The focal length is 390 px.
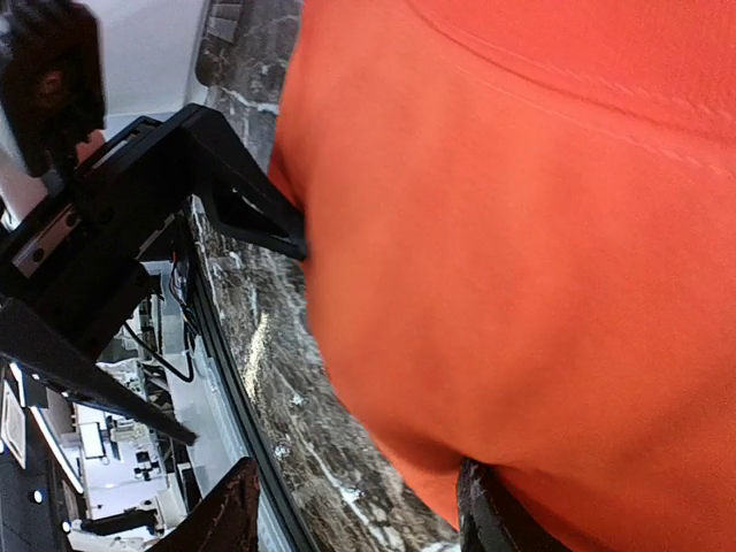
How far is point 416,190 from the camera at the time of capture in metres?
0.106

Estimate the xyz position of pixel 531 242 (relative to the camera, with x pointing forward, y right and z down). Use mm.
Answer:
(80, 38, -8)

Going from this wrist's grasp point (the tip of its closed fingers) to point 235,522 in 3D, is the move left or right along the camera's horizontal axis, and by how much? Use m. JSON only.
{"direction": "left", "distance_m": 0.026}

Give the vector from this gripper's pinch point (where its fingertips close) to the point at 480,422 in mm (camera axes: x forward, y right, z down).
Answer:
(2, 32, -13)

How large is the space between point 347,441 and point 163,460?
366.5cm

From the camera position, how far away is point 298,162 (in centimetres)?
15.8

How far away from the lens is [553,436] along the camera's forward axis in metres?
0.079

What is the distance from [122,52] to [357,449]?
37.3 cm

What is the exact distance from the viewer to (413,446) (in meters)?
0.120

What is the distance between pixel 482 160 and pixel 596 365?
0.176ft

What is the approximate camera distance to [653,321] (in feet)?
0.199

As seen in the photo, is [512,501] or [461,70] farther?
[461,70]

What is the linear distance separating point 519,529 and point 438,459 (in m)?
0.053

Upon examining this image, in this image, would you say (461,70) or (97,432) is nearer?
(461,70)

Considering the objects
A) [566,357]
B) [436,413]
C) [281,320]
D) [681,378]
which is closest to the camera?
[681,378]

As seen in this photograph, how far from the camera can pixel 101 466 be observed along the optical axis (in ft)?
8.951

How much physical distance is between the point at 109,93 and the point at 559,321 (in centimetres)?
39.5

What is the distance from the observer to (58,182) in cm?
13.2

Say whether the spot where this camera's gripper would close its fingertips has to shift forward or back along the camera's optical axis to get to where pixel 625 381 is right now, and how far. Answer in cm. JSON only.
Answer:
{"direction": "back", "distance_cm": 2.8}

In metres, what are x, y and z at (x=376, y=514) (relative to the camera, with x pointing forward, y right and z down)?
(0.152, 0.008, 0.105)

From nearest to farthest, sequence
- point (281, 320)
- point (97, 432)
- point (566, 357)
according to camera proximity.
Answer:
point (566, 357) < point (281, 320) < point (97, 432)

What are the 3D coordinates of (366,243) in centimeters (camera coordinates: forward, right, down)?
(12.6, 0.3, -1.1)

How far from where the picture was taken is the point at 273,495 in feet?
0.874

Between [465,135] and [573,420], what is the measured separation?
7.2 centimetres

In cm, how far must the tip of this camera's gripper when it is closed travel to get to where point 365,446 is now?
6.5

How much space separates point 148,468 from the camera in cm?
292.7

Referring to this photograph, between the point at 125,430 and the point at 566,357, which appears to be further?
the point at 125,430
